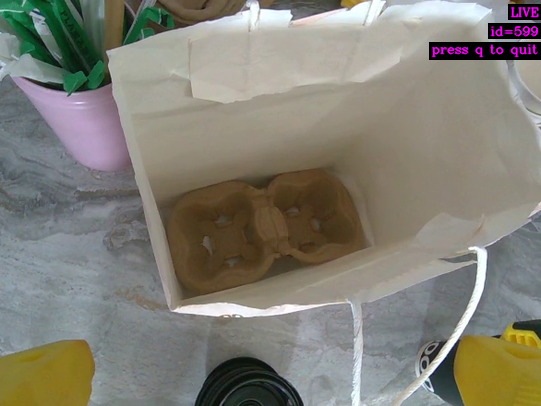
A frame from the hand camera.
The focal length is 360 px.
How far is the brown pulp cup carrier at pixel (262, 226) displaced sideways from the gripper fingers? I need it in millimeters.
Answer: left: 8mm
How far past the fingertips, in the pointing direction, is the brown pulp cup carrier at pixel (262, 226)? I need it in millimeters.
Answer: 256mm
